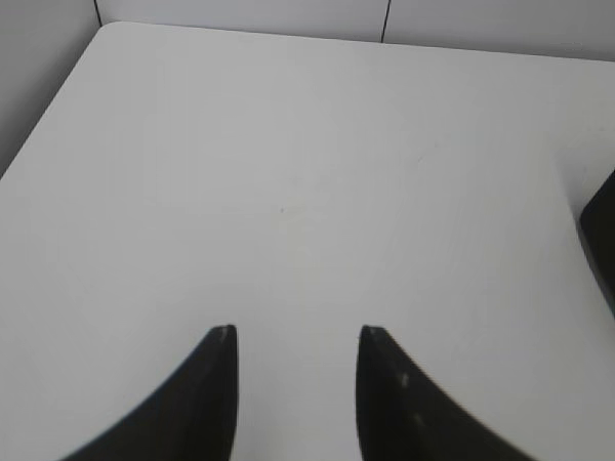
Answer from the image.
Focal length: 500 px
fingertip distance (the black bag at pixel 600,241) ... 373 mm
